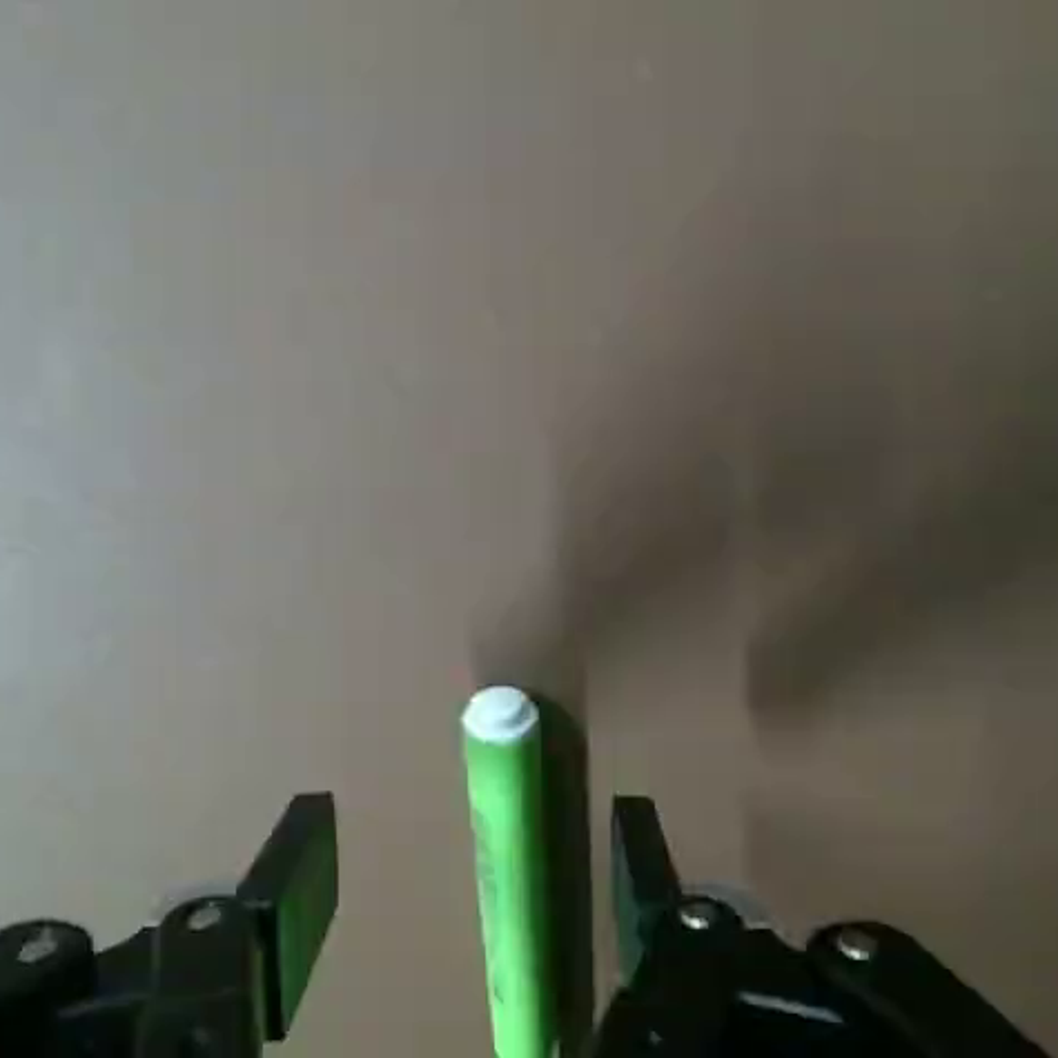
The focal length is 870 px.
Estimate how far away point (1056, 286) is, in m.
0.145
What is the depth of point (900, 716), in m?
0.176
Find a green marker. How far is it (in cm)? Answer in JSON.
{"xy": [500, 722], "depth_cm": 16.9}
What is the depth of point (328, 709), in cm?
17.8
